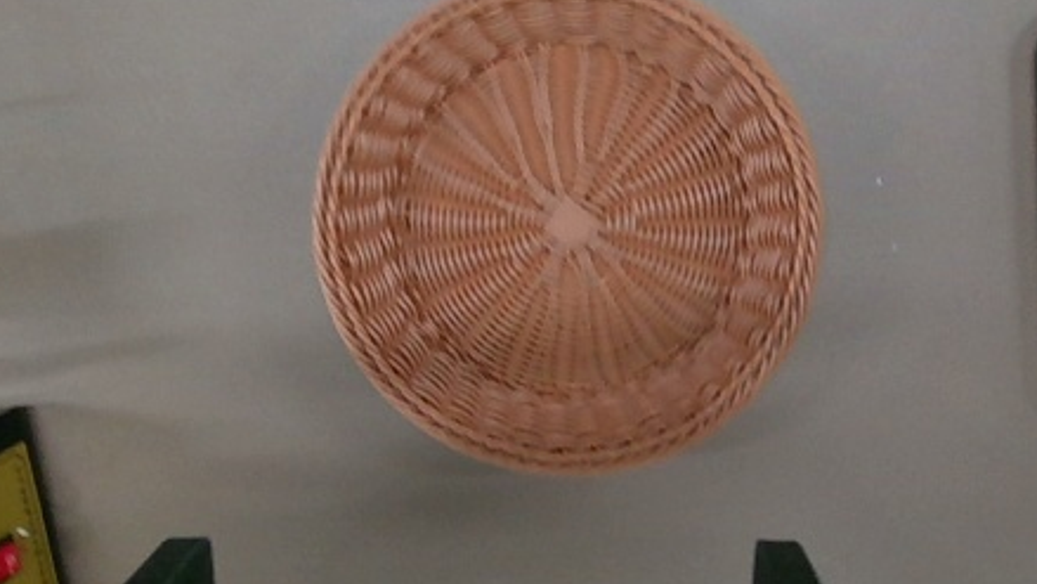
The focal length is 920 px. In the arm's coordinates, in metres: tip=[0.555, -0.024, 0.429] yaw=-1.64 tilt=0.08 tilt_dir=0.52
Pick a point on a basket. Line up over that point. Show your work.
Basket: pixel (570, 221)
Spot straight below the gripper: (564, 276)
Error right in the picture ≈ 0.004 m
Error up in the picture ≈ 0.035 m
Picture right, in the arm's axes = (cos(yaw), sin(yaw)) = (cos(-1.64), sin(-1.64)) = (-0.069, -0.998)
Picture up, in the arm's axes = (-sin(yaw), cos(yaw)) = (0.998, -0.069)
Move = error right · picture right + error up · picture up = 0.004 · (-0.069, -0.998) + 0.035 · (0.998, -0.069) = (0.035, -0.006) m
Goal = tip + move = (0.555, -0.024) + (0.035, -0.006) = (0.590, -0.030) m
Length of the move = √(0.035² + (-0.006)²) = 0.036 m
Lined up before moving (within 0.02 m)? 0.036 ≥ 0.02, so no
